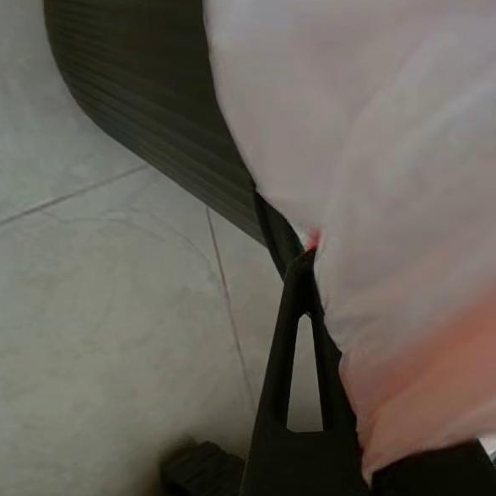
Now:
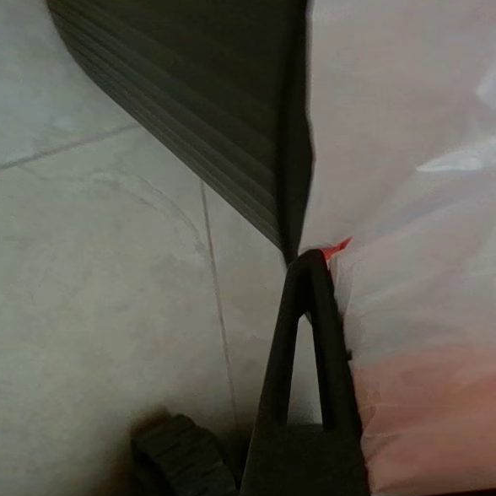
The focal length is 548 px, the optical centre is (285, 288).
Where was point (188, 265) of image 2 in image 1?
[203, 295]
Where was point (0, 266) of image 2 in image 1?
[28, 305]
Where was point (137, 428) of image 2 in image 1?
[165, 459]
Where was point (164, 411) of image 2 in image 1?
[190, 440]
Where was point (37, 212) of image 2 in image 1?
[59, 253]
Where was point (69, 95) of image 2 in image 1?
[82, 144]
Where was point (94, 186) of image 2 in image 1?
[110, 225]
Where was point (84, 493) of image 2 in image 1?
out of view
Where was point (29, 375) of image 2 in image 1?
[60, 409]
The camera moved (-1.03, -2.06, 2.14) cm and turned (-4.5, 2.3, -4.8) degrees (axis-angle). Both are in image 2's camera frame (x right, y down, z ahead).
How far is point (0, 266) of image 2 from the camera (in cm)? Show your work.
In image 1: (28, 305)
Lens distortion: small
With the camera's turn undone = (28, 305) rotated by (4.5, -2.3, 4.8) degrees = (1, 239)
Parallax in y = 239 − 266 = -27 px
Pixels from centre = 239 − 288 = -49 px
Depth = (focal length × move down − pixels from centre × move ahead) / parallax = (548 × (-2.06) − (-49) × 2.14) / (-27) = (-1128.88 − (-104.86)) / (-27) = -1024.02 / (-27) = 37.9 cm
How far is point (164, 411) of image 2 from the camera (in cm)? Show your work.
In image 1: (190, 440)
Lens distortion: small
With the camera's turn undone = (190, 440) rotated by (4.5, -2.3, 4.8) degrees = (159, 386)
Parallax in y = 386 − 411 = -25 px
Pixels from centre = 386 − 288 = 98 px
Depth = (focal length × move down − pixels from centre × move ahead) / parallax = (548 × (-2.06) − 98 × 2.14) / (-25) = (-1128.88 − 209.72) / (-25) = -1338.6 / (-25) = 53.5 cm
